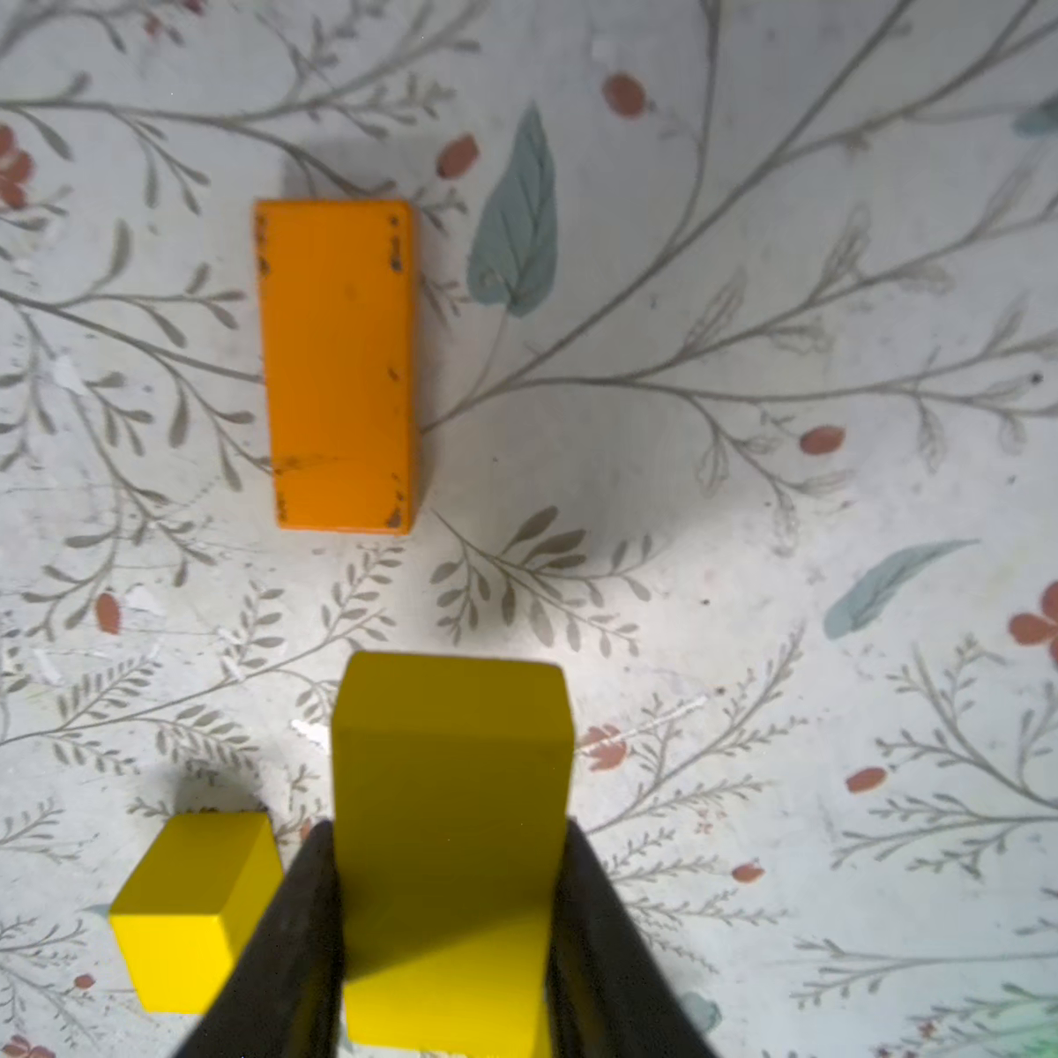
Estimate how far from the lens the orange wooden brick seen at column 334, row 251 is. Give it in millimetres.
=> 105 mm
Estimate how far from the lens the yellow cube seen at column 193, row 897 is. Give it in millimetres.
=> 141 mm
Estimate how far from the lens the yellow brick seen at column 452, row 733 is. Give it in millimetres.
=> 71 mm
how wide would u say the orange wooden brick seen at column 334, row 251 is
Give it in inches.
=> 1.1 in
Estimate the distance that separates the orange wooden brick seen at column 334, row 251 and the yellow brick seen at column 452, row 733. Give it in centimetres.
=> 7.9 cm
